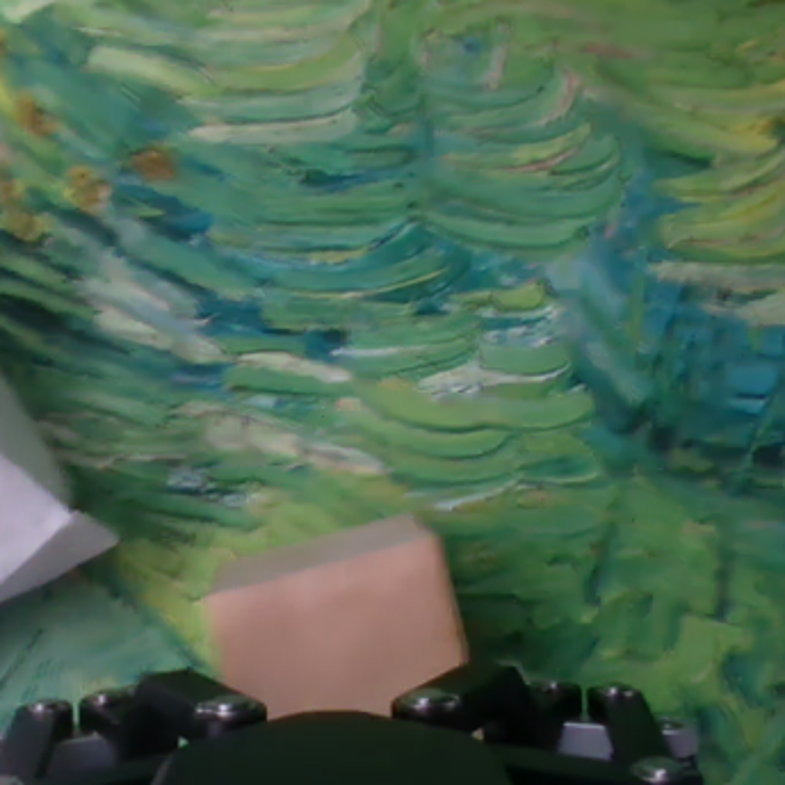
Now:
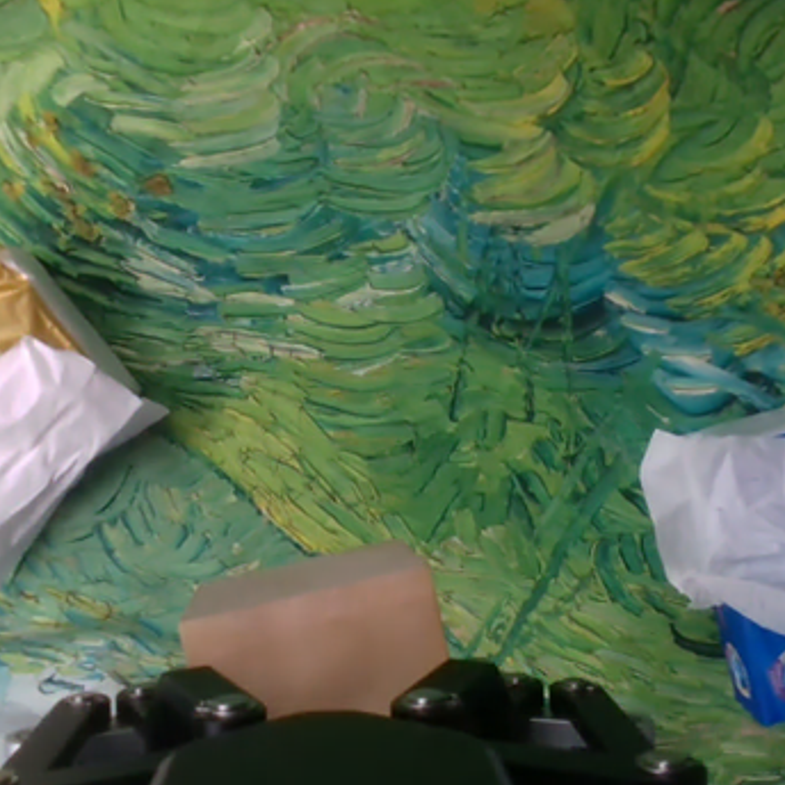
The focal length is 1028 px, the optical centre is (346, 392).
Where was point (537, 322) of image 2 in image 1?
[746, 452]
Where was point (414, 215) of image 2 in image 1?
[560, 256]
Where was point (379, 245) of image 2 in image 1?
[500, 298]
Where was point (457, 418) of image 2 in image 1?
[600, 600]
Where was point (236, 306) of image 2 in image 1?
[253, 374]
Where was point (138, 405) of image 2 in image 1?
[62, 523]
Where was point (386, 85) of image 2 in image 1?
[538, 46]
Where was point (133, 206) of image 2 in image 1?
[106, 193]
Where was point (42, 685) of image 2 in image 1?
out of view
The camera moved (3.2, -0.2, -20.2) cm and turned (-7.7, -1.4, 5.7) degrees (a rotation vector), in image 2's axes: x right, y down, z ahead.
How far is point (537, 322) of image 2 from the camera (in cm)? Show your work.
In image 1: (746, 452)
Lens distortion: small
Without the rotation = (746, 452) rotated by (7.7, 1.4, -5.7) degrees = (774, 272)
Parallax in x = 774 − 537 = 237 px
Pixels from centre = 774 − 346 = 428 px
Depth = (focal length × move right − pixels from centre × move ahead) / parallax = (1028 × 3.2 − 428 × (-20.2)) / 237 = (3289.6 − (-8645.6)) / 237 = 11935.2 / 237 = 50.4 cm
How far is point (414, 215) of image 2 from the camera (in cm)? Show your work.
In image 1: (560, 256)
Lens distortion: small
Without the rotation = (560, 256) rotated by (7.7, 1.4, -5.7) degrees = (571, 88)
Parallax in x = 571 − 414 = 157 px
Pixels from centre = 571 − 346 = 225 px
Depth = (focal length × move right − pixels from centre × move ahead) / parallax = (1028 × 3.2 − 225 × (-20.2)) / 157 = (3289.6 − (-4545)) / 157 = 7834.6 / 157 = 49.9 cm
